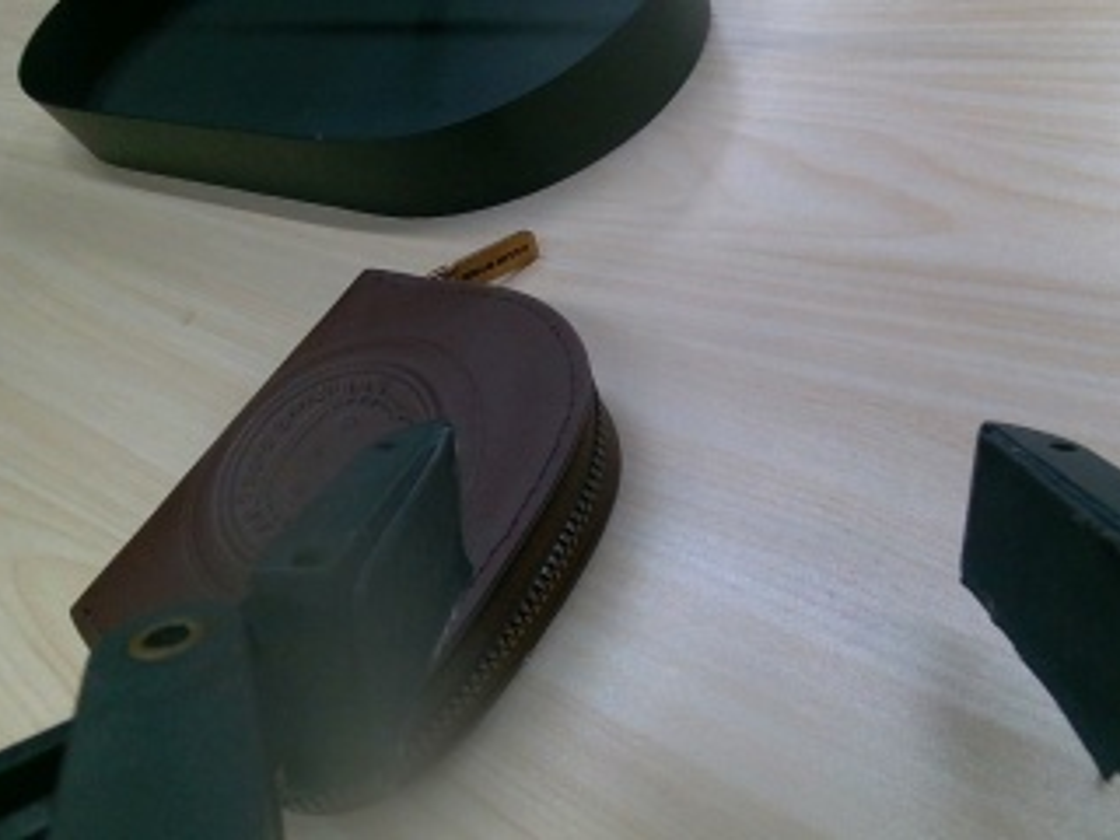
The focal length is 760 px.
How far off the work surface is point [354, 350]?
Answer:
25 millimeters
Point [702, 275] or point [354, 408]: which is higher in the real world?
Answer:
point [354, 408]
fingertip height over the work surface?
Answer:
44 millimeters
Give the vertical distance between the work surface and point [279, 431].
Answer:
26 millimeters
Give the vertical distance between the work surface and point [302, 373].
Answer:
25 millimeters
